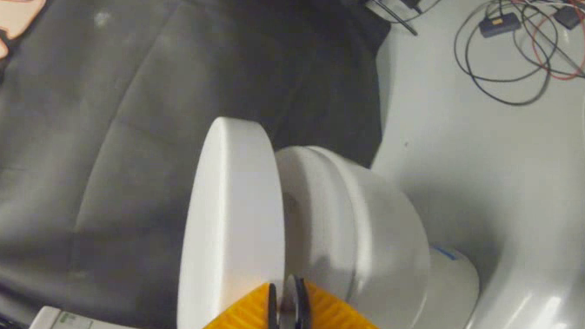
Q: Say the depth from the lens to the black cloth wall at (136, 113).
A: 22.9 inches
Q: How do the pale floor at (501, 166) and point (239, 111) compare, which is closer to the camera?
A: the pale floor at (501, 166)
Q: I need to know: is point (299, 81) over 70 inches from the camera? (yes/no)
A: no
